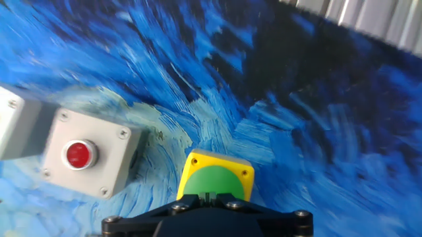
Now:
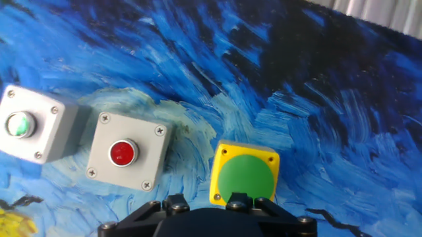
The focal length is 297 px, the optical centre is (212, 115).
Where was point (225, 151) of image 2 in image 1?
[195, 160]
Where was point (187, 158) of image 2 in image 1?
[159, 167]
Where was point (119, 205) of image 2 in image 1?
[83, 213]
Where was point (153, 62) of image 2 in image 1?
[129, 61]
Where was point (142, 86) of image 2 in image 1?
[114, 86]
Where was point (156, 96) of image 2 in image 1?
[129, 97]
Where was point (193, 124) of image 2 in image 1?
[168, 130]
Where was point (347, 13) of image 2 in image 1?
[339, 22]
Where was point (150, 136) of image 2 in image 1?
[111, 139]
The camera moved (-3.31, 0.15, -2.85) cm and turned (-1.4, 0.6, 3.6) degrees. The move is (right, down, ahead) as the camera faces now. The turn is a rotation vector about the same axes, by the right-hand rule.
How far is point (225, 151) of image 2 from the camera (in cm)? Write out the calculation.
In image 1: (195, 160)
Lens distortion: small
Corrected for the turn = (195, 160) rotated by (1.4, -0.6, -3.6) degrees = (195, 154)
Shift in x = 195 − 225 = -30 px
Pixels from centre = 195 − 212 = -17 px
Depth = (focal length × move right − pixels from centre × move ahead) / shift = (297 × (-3.31) − (-17) × (-2.85)) / (-30) = (-983.07 − 48.45) / (-30) = -1031.52 / (-30) = 34.4 cm
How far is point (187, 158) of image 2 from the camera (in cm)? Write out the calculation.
In image 1: (159, 167)
Lens distortion: small
Corrected for the turn = (159, 167) rotated by (1.4, -0.6, -3.6) degrees = (159, 163)
Shift in x = 159 − 187 = -28 px
Pixels from centre = 159 − 212 = -53 px
Depth = (focal length × move right − pixels from centre × move ahead) / shift = (297 × (-3.31) − (-53) × (-2.85)) / (-28) = (-983.07 − 151.05) / (-28) = -1134.12 / (-28) = 40.5 cm
